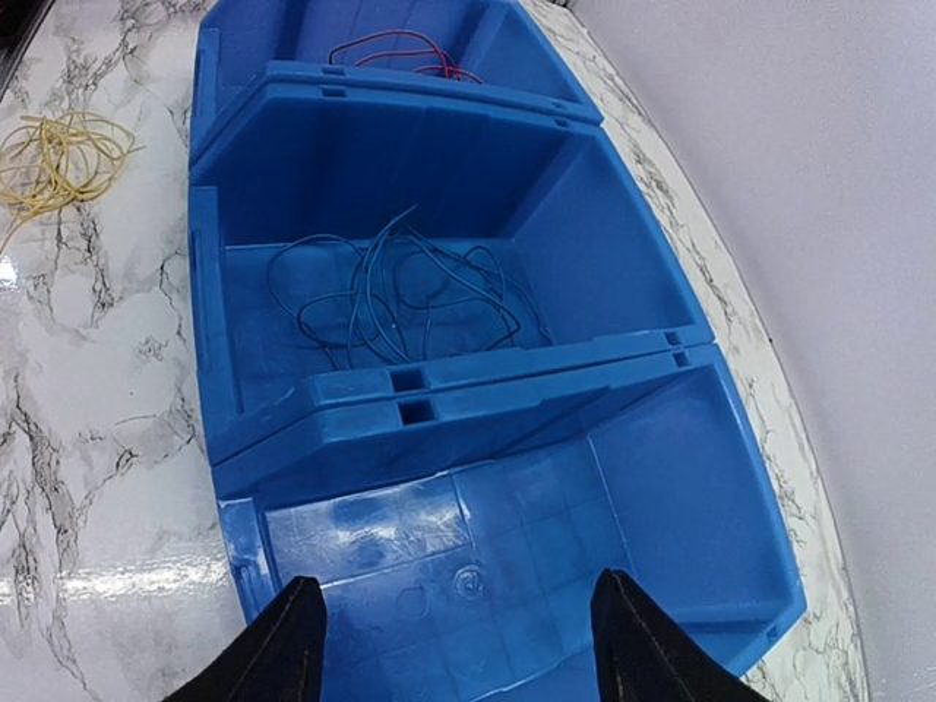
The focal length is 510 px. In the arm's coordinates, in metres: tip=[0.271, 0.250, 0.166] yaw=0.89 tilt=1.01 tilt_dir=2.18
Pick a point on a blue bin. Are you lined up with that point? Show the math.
Blue bin: pixel (457, 518)
Spot straight below the gripper: (331, 597)
Error right in the picture ≈ 0.065 m
Error up in the picture ≈ 0.044 m
Picture right, in the arm's axes = (cos(yaw), sin(yaw)) = (cos(0.89), sin(0.89)) = (0.629, 0.777)
Picture up, in the arm's axes = (-sin(yaw), cos(yaw)) = (-0.777, 0.629)
Move = error right × picture right + error up × picture up = 0.065 × (0.629, 0.777) + 0.044 × (-0.777, 0.629) = (0.007, 0.078) m
Target = tip + move = (0.271, 0.250) + (0.007, 0.078) = (0.278, 0.328) m
Distance to move = √(0.007² + 0.078²) = 0.078 m
Lined up (within 0.02 m)? 0.078 ≥ 0.02, so no
